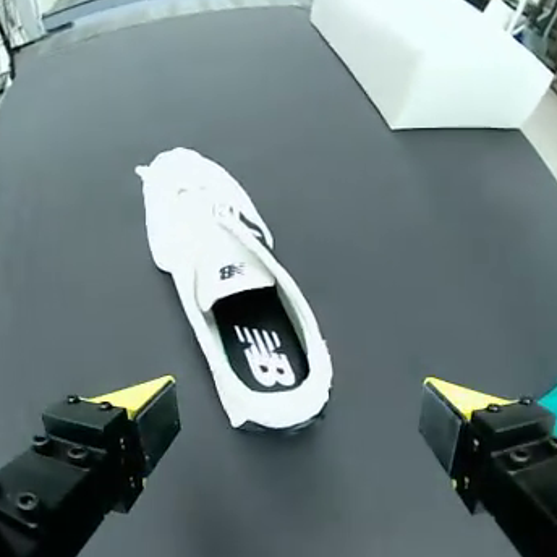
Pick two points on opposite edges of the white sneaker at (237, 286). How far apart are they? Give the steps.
Physical size: about 7.7 cm
Opposite edges: (185, 311), (280, 267)
Apparent size = sqrt((280 - 185)^2 + (311 - 267)^2) = 105 px
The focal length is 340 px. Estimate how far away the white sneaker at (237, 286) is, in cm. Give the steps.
Depth = focal length * physical size / apparent size = 340 * 7.7 / 105 = 24.9 cm
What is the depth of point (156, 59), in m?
0.488
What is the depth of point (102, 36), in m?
0.534
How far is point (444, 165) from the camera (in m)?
0.434
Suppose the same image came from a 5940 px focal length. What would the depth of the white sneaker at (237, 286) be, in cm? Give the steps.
Depth = focal length * physical size / apparent size = 5940 * 7.7 / 105 = 435.6 cm
